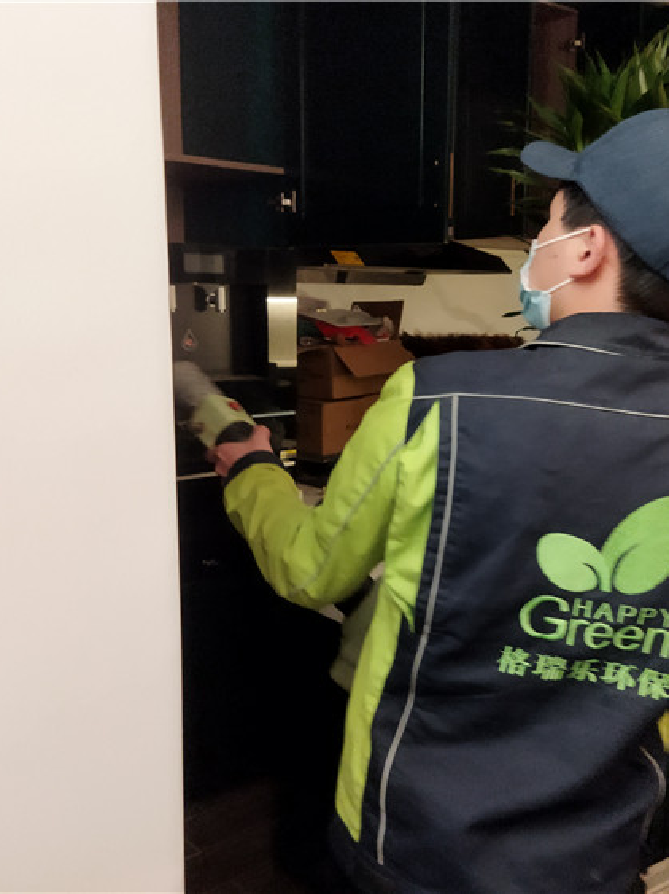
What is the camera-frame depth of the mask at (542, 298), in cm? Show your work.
Edges: (583, 226), (540, 331)
Physical span across the view ≈ 12.1 cm
Span in pixels = √((583 - 540)² + (331 - 226)²) = 113 px
Focal length ≈ 930 px
Depth = focal length · physical span / span in pixels = 930 · 12.1 / 113 = 99.6 cm
